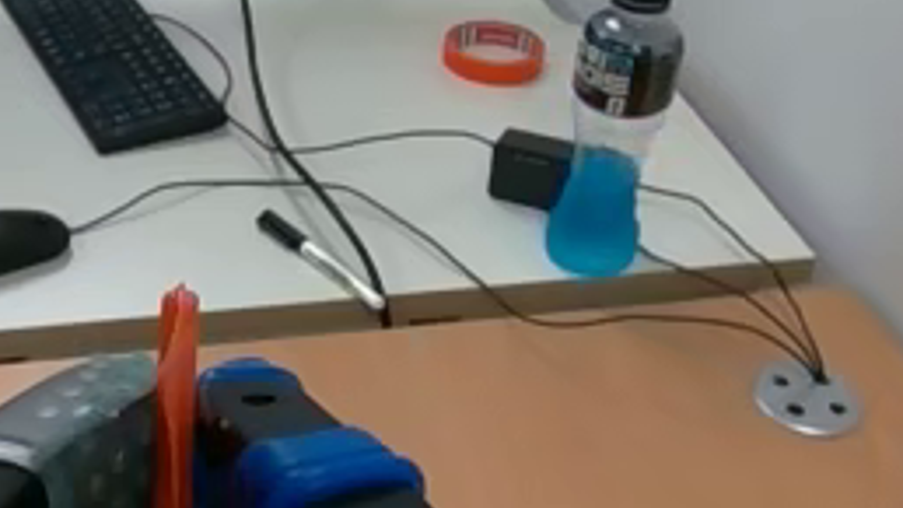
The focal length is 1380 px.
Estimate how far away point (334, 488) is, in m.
0.10
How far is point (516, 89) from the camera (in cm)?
121.0
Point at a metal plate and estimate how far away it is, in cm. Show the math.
Position in the image: (799, 404)
Edge pixels: (756, 383), (858, 420)
Size in the image = √((858 - 756)² + (420 - 383)²) = 109 px
True size ≈ 7.0 cm
Depth = focal length × true size / size in the image = 1380 × 7.0 / 109 = 88.6 cm
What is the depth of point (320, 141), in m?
1.13
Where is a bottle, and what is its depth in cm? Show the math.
Position in the image: (635, 47)
Edge pixels: (576, 112), (658, 131)
Size in the image = √((658 - 576)² + (131 - 112)²) = 84 px
True size ≈ 5.8 cm
Depth = focal length × true size / size in the image = 1380 × 5.8 / 84 = 95.3 cm
